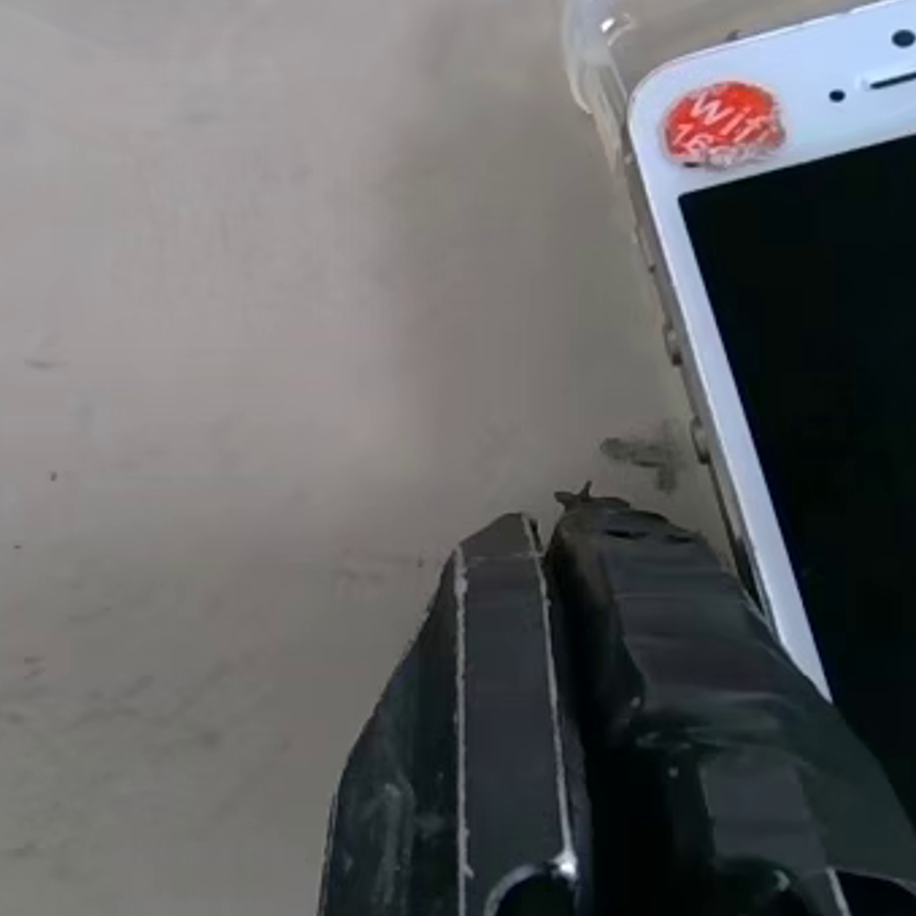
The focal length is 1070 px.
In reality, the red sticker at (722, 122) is 11 mm wide.
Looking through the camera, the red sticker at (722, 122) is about 104 mm away.
